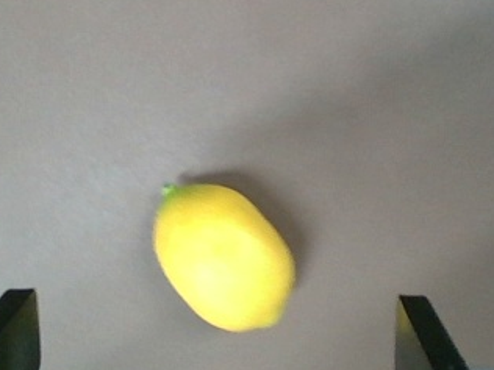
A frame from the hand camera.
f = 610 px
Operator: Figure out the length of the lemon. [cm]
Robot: 9.3 centimeters
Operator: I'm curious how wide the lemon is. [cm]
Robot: 5.9 centimeters
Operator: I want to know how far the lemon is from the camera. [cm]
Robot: 31.0 centimeters
